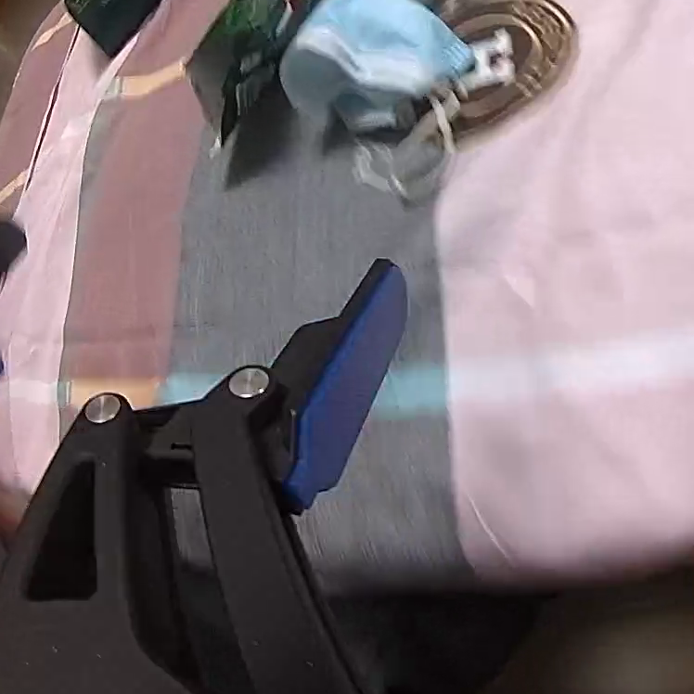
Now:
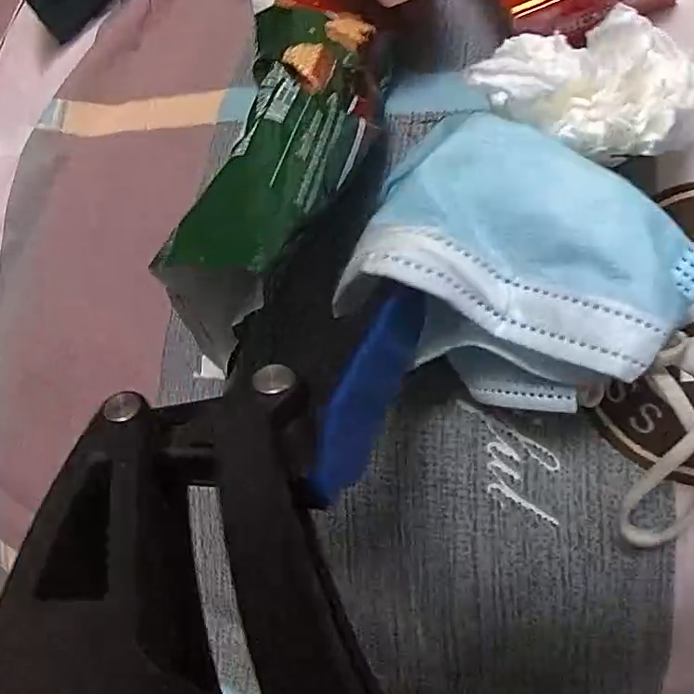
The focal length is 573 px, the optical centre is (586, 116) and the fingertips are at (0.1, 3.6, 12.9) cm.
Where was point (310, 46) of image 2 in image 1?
out of view
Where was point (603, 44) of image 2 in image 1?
out of view
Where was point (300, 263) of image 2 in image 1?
[265, 92]
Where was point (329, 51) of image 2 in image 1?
out of view
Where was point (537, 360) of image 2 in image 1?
[377, 94]
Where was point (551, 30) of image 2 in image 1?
out of view
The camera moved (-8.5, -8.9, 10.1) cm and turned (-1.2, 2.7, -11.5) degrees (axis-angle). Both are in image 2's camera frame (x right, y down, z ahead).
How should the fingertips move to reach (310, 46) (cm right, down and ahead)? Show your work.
In image 1: out of view, so can't triangulate
Depth by eye ≈ 13.6 cm
Right of the camera ≈ -7.2 cm
Down from the camera ≈ -1.8 cm
From the fingertips = (right, down, depth) - fingertips = (-7.2, -1.8, 13.6) - (0.1, 3.6, 12.9) = (-7.3, -5.4, 0.7) cm
Between the fingers? no
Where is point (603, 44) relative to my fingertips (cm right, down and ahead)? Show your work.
In image 1: out of view, so can't triangulate
Depth by eye ≈ 13.6 cm
Right of the camera = (x - centre x) * depth / focal length = (603 - 586) * 13.6 / 573 = 0.4 cm
Down from the camera = (y - centre y) * depth / focal length = (44 - 116) * 13.6 / 573 = -1.7 cm
From the fingertips = (right, down, depth) - fingertips = (0.4, -1.7, 13.6) - (0.1, 3.6, 12.9) = (0.3, -5.3, 0.7) cm
Between the fingers? no
